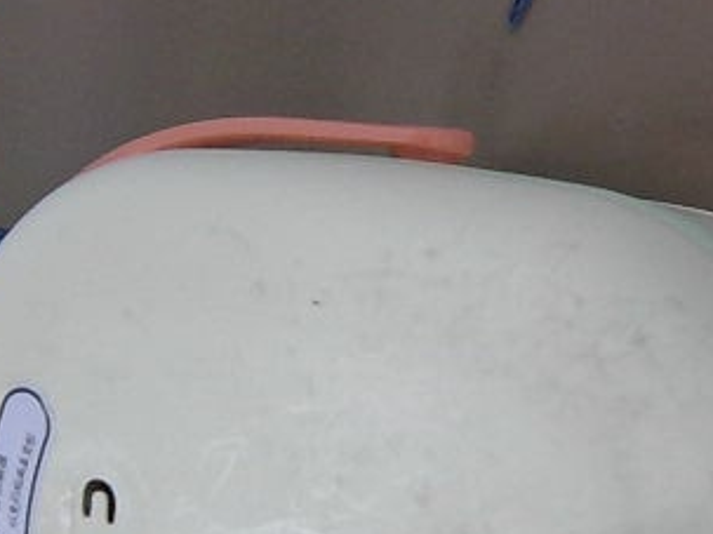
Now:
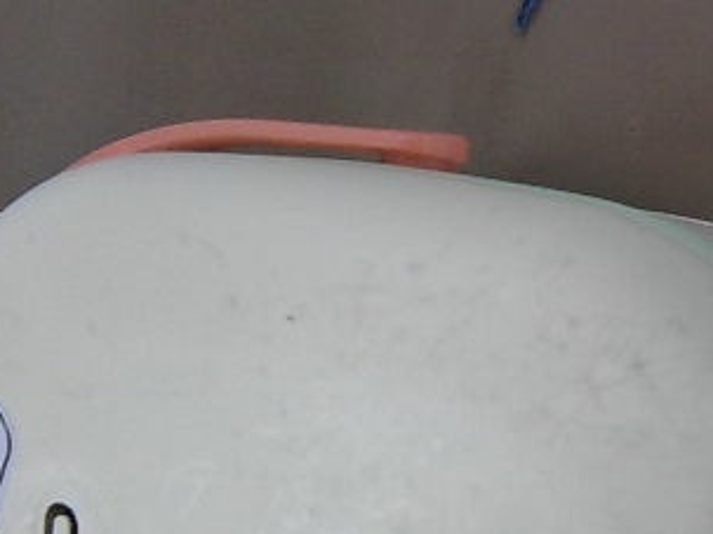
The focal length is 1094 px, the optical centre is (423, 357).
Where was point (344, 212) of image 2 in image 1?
[364, 203]
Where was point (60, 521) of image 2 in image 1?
[97, 496]
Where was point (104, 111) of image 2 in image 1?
[107, 108]
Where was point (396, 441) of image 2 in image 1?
[417, 413]
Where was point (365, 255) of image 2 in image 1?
[385, 242]
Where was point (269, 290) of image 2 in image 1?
[295, 276]
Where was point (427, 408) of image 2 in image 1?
[445, 382]
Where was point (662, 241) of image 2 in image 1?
[659, 225]
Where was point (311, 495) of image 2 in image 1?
[338, 465]
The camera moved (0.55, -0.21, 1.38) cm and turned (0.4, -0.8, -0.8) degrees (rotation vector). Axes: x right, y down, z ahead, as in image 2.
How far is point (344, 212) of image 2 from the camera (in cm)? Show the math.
Match in image 1: (364, 203)
Lens distortion: small
Corrected for the turn = (364, 203) rotated by (-0.4, 0.8, 0.8) degrees = (381, 210)
Shift in x = 381 - 344 = 37 px
Pixels from centre = 381 - 423 = -42 px
Depth = (focal length * move right - pixels from centre * move ahead) / shift = (1094 * 0.55 - (-42) * 1.38) / 37 = (601.7 - (-57.96)) / 37 = 659.66 / 37 = 17.8 cm
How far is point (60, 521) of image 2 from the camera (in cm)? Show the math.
Match in image 1: (97, 496)
Lens distortion: small
Corrected for the turn = (97, 496) rotated by (-0.4, 0.8, 0.8) degrees = (111, 499)
Shift in x = 111 - 60 = 51 px
Pixels from centre = 111 - 423 = -312 px
Depth = (focal length * move right - pixels from centre * move ahead) / shift = (1094 * 0.55 - (-312) * 1.38) / 51 = (601.7 - (-430.56)) / 51 = 1032.26 / 51 = 20.2 cm
